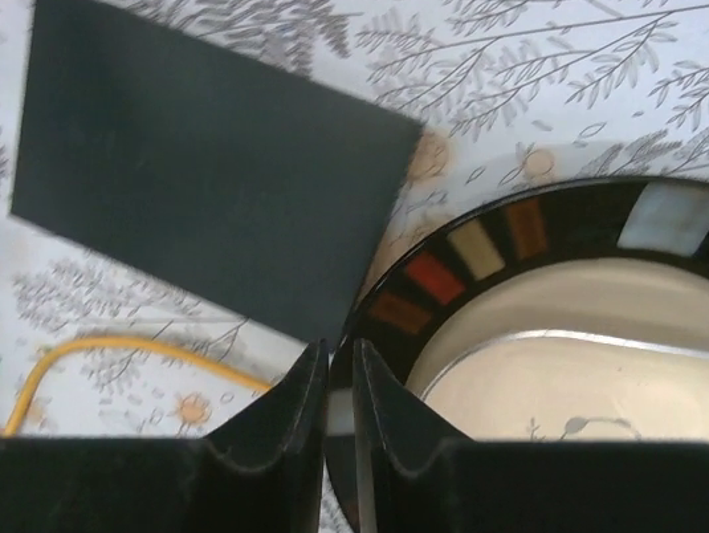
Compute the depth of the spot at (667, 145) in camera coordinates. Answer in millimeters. about 194 millimeters
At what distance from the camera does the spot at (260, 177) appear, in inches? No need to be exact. about 8 inches
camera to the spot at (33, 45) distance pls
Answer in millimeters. about 205 millimeters
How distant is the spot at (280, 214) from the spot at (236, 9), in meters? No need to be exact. about 0.08 meters
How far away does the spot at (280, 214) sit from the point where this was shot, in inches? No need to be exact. about 8 inches
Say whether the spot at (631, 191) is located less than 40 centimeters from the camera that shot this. yes
